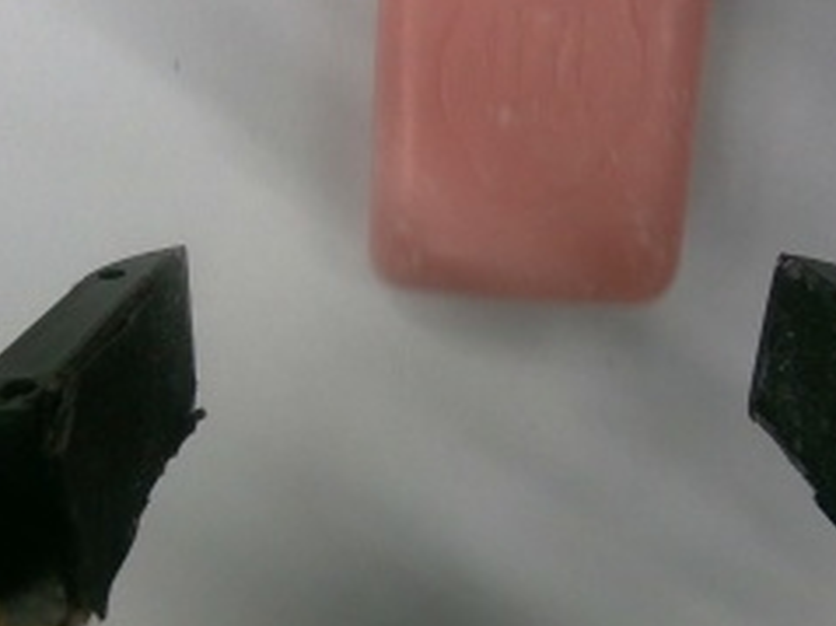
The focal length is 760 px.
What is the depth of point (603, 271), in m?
0.128
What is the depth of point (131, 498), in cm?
8.0
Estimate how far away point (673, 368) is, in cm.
16.1
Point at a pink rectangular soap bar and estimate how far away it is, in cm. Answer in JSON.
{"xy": [547, 61], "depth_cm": 12.0}
